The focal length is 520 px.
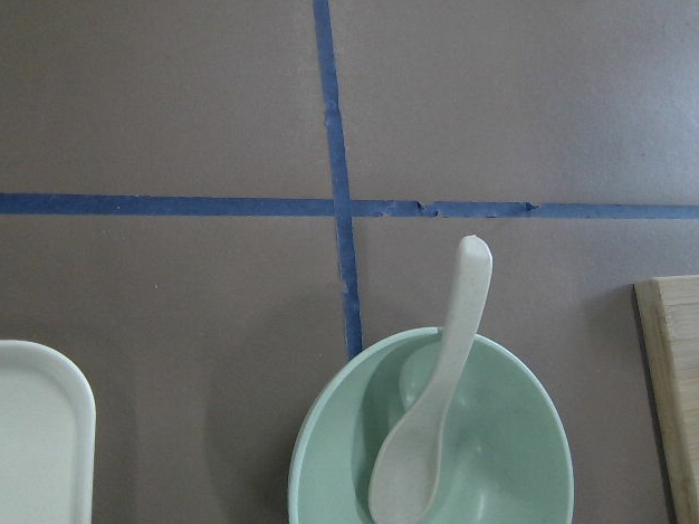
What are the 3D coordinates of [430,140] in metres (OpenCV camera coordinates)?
(0.049, -0.074, 0.318)

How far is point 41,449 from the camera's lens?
0.720ft

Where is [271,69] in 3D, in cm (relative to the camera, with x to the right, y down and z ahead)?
(-4.3, -10.7, 29.1)

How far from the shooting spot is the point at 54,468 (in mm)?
220

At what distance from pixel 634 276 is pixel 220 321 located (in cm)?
27.7

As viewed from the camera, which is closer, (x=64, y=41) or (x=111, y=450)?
(x=111, y=450)

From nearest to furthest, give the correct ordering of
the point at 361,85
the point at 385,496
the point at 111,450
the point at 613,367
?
the point at 111,450
the point at 385,496
the point at 361,85
the point at 613,367

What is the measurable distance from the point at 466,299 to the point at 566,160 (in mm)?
180

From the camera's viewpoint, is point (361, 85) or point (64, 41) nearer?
point (64, 41)

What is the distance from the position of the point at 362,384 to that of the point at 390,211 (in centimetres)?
10.5

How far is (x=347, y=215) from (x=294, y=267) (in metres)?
0.044

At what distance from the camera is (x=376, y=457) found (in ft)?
0.850

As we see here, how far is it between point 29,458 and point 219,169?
0.513 feet

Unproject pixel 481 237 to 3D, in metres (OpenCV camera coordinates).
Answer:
(0.081, -0.015, 0.318)

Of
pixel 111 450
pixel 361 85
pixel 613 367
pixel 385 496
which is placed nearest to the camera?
pixel 111 450

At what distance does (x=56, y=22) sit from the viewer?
0.843 ft

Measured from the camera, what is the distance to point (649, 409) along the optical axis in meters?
0.336

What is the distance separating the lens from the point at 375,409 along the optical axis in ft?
0.848

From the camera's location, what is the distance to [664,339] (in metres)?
0.333

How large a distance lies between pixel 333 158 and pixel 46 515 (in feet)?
0.712

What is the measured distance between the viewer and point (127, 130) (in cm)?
25.9

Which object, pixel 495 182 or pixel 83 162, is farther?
pixel 495 182

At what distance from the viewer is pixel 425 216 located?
30.7 cm
